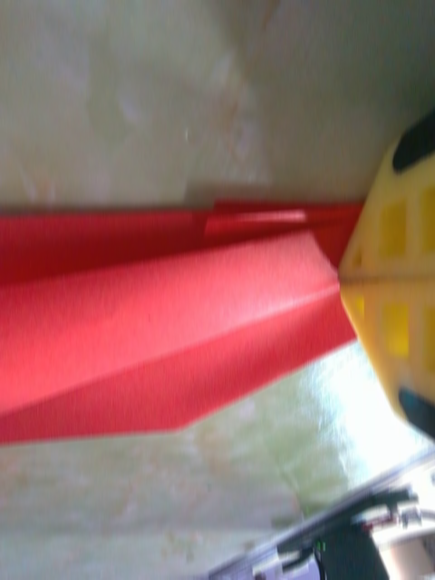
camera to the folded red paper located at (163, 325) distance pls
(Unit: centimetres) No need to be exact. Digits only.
9
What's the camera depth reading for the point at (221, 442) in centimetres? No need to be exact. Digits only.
16
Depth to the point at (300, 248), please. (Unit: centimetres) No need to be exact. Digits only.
8
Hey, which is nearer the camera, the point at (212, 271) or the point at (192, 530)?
point at (212, 271)
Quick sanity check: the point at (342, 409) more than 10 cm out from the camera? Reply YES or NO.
YES
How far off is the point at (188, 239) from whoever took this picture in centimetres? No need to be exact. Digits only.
7
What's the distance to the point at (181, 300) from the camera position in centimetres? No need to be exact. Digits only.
8
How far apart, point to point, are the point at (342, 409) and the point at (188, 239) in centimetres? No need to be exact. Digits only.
13
